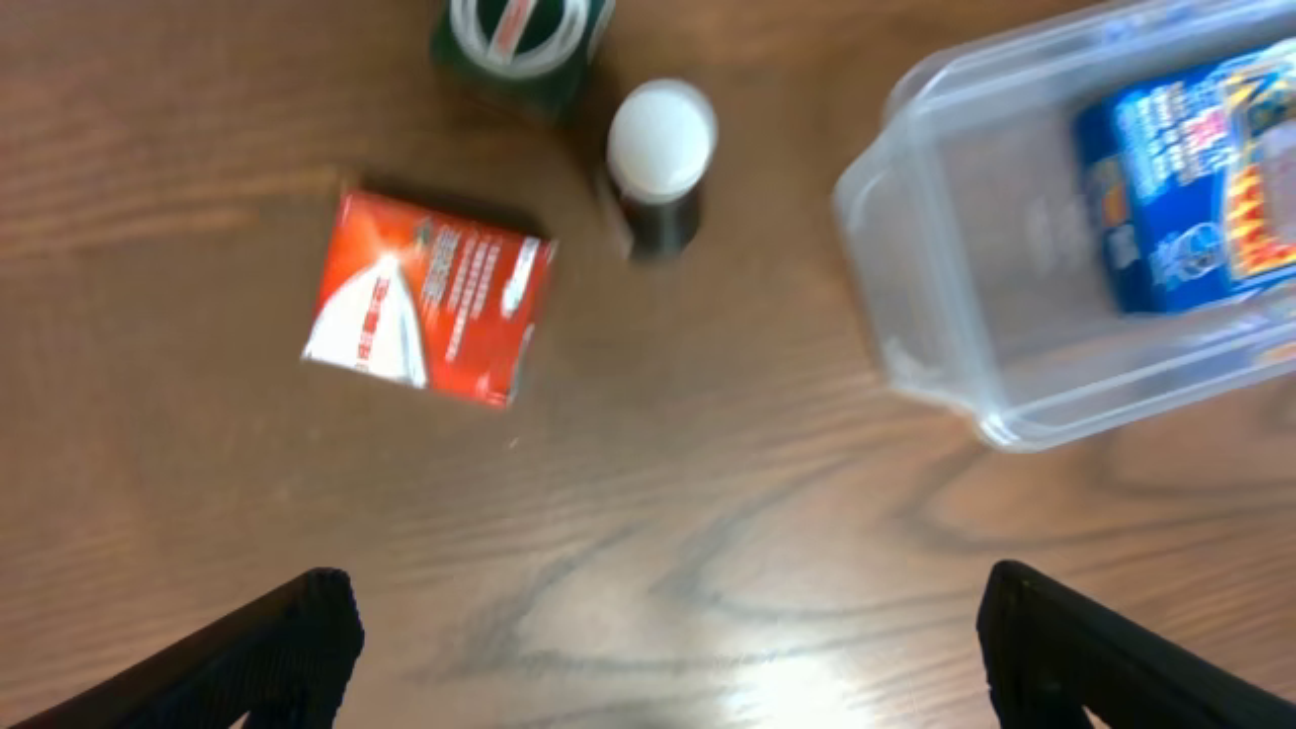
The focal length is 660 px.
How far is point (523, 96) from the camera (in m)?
0.28
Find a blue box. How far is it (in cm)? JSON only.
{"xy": [1171, 132], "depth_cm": 27.9}
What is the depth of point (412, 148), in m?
0.29
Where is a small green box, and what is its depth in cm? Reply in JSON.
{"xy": [515, 43], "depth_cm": 27.0}
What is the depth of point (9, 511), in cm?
28.5
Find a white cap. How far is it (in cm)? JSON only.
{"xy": [663, 124], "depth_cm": 18.8}
